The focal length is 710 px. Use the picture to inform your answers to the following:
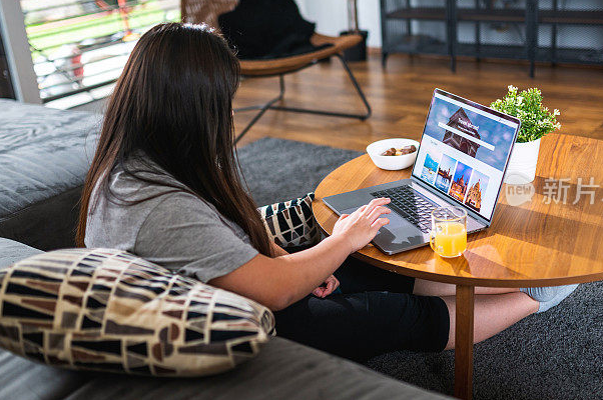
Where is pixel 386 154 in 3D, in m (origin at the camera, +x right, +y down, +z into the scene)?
(0.24, -0.13, 2.06)

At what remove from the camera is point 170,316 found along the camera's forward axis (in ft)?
3.48

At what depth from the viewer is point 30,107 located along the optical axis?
298 centimetres

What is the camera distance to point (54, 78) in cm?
416

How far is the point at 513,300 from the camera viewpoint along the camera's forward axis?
5.77 ft

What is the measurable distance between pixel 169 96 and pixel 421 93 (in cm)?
321

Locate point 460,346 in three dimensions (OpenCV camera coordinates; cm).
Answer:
(34, 32, 154)

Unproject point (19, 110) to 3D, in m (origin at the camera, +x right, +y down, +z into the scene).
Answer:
(-1.14, -0.36, 2.94)

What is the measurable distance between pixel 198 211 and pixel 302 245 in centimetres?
66

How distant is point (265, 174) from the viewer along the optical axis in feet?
10.7

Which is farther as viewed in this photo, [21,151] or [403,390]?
[21,151]

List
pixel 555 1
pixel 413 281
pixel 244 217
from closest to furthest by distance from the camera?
pixel 244 217, pixel 413 281, pixel 555 1

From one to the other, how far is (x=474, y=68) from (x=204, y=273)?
397 cm

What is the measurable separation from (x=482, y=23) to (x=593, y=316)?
10.9ft

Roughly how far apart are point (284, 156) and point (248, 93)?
4.75 ft

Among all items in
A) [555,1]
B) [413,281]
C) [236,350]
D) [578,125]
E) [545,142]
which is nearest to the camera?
[236,350]

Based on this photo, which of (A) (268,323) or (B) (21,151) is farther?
(B) (21,151)

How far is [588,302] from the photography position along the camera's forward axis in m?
2.03

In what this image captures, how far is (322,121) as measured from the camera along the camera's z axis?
399 cm

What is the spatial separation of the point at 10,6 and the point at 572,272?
3.28m

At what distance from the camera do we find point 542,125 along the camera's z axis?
1751 mm

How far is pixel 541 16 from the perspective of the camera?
4.40m

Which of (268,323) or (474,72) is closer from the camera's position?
(268,323)
